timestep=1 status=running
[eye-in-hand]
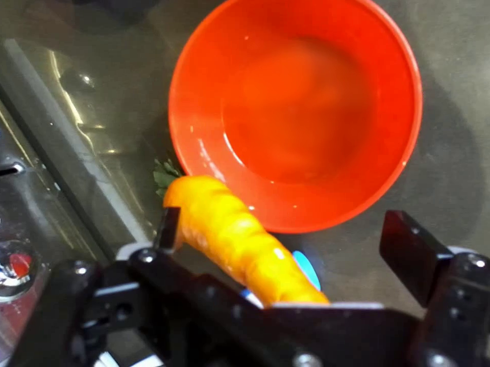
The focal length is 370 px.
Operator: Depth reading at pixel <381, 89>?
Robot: 226 mm
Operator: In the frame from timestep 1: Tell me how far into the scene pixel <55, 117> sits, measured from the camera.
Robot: 315 mm
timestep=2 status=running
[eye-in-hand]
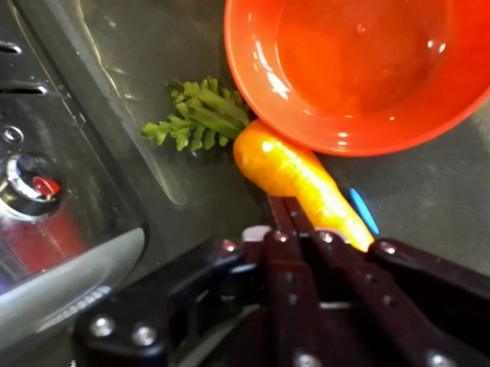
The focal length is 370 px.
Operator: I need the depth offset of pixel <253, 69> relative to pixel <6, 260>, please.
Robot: 53 mm
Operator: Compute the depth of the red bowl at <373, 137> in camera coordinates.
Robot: 210 mm
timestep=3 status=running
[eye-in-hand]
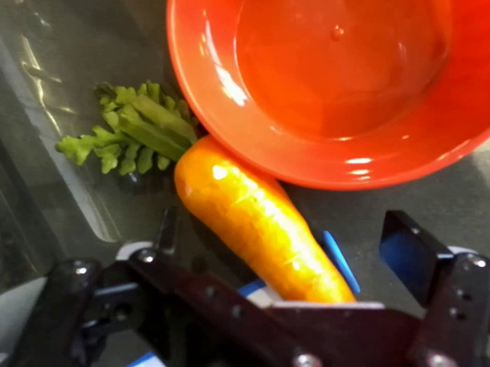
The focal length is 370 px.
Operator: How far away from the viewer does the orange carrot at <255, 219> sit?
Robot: 160 mm
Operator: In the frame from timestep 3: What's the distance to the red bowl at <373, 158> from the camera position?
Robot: 163 mm
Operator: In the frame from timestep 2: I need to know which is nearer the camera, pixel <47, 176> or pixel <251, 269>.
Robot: Pixel <251, 269>
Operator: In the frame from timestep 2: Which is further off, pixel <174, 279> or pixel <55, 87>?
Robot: Pixel <55, 87>
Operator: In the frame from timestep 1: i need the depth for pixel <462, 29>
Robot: 220 mm
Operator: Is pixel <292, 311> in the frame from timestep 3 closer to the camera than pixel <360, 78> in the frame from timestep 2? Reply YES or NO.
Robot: YES
